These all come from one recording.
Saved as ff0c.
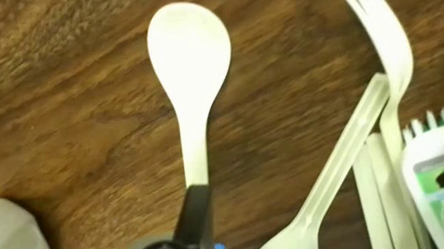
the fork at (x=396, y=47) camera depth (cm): 20
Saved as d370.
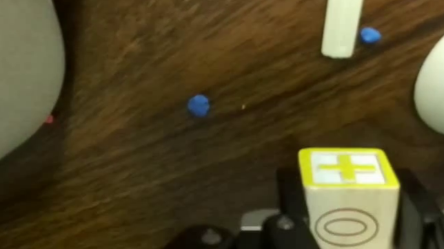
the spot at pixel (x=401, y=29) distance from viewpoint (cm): 16
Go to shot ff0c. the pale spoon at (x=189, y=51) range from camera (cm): 22
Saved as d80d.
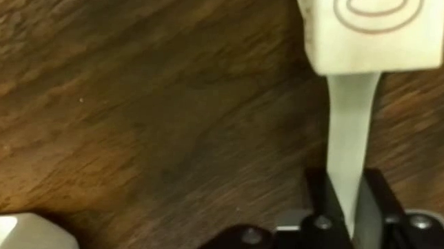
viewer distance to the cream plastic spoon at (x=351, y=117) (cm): 15
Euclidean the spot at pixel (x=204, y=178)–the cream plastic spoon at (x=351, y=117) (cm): 6
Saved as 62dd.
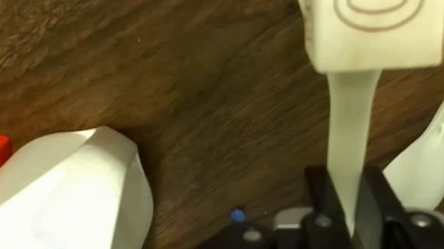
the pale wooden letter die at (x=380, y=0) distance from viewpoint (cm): 12
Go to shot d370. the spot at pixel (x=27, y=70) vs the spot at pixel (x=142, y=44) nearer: spot at pixel (x=27, y=70)
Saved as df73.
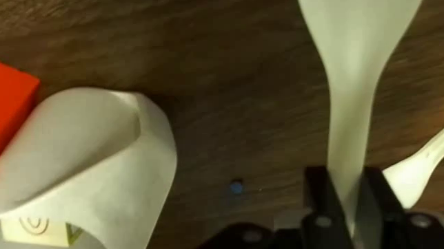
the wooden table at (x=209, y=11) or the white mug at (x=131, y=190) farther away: wooden table
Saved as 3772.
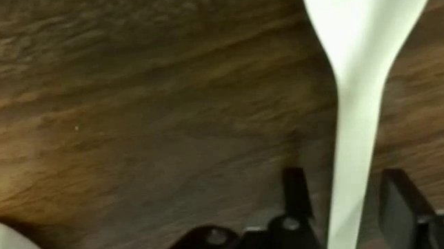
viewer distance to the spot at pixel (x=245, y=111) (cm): 16
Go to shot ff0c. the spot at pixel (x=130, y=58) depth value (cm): 24
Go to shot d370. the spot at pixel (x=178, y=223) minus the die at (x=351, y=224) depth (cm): 4
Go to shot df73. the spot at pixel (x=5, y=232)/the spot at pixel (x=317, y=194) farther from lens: spot at pixel (x=5, y=232)
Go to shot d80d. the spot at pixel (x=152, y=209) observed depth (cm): 19
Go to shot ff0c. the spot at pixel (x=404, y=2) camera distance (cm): 21
